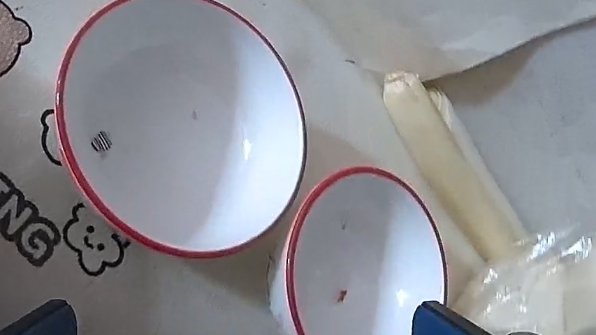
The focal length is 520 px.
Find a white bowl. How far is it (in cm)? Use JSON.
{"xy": [177, 105], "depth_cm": 19.0}
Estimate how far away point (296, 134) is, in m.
0.184
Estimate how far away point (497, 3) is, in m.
0.201
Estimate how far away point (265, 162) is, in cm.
18.4
